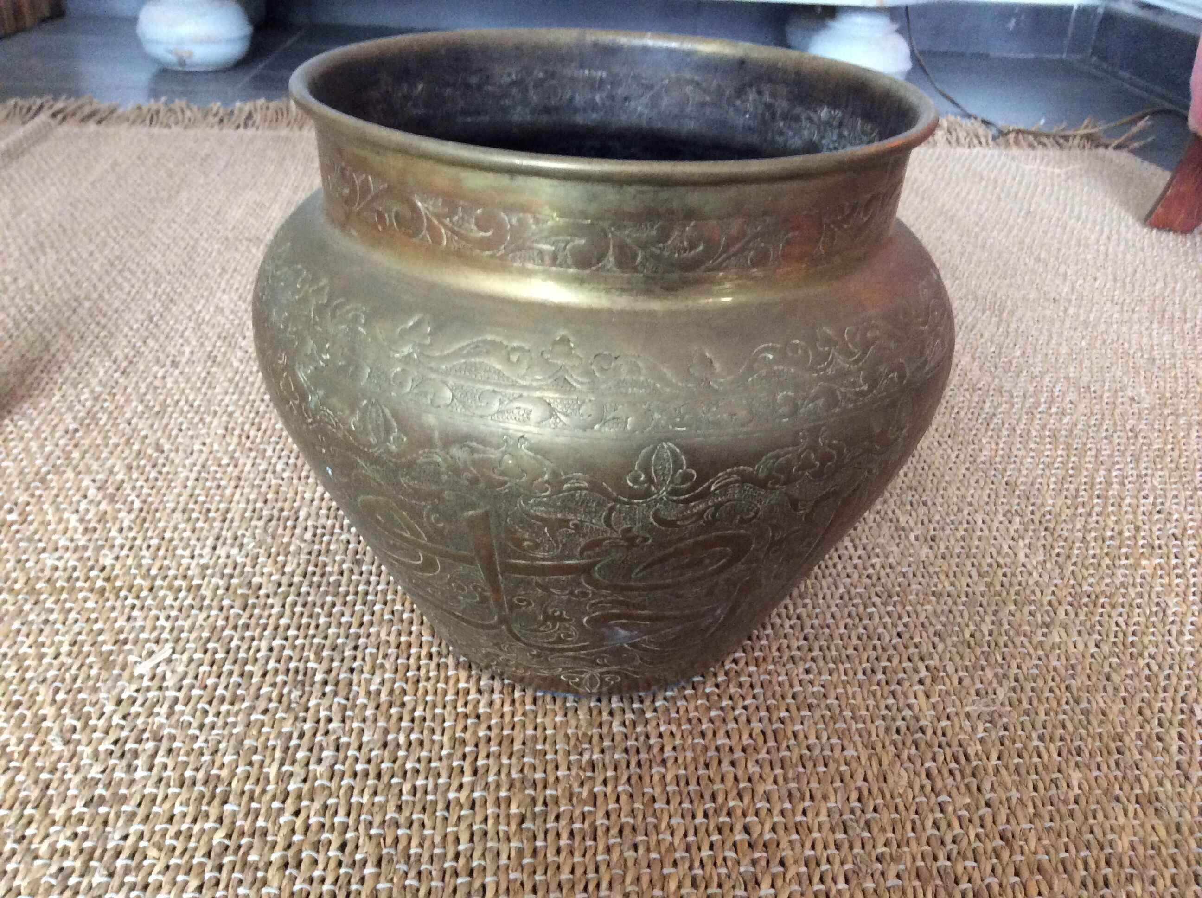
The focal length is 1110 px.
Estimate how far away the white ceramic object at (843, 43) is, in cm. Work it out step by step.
Edges: (786, 25), (911, 62)
Real size ≈ 17.1 cm
Size in pixels = √((911 - 786)² + (62 - 25)²) = 130 px
Depth = focal length × real size / size in pixels = 1110 × 17.1 / 130 = 146.0 cm
